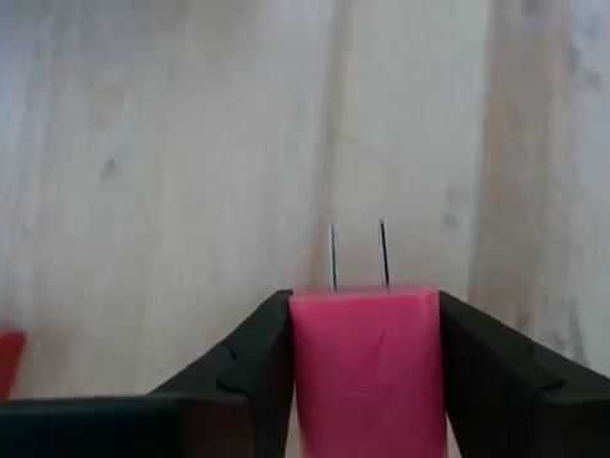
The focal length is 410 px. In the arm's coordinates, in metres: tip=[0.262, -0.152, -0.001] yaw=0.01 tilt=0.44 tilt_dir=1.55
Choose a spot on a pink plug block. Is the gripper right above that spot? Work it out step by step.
Pink plug block: pixel (365, 363)
Going straight down, the gripper lands at: (359, 305)
Offset right in the picture: about -0.002 m
Offset up in the picture: about -0.010 m
Picture right, in the arm's axes = (cos(yaw), sin(yaw)) = (cos(0.01), sin(0.01)) = (1.000, 0.010)
Picture up, in the arm's axes = (-sin(yaw), cos(yaw)) = (-0.010, 1.000)
Move = offset right * picture right + offset up * picture up = -0.002 * (1.000, 0.010) + (-0.010) * (-0.010, 1.000) = (-0.002, -0.010) m
Target = tip + move = (0.262, -0.152) + (-0.002, -0.010) = (0.260, -0.162) m
Length of the move = sqrt((-0.002)^2 + (-0.010)^2) = 0.010 m
Lined up (within 0.02 m)? 0.010 < 0.02, so yes
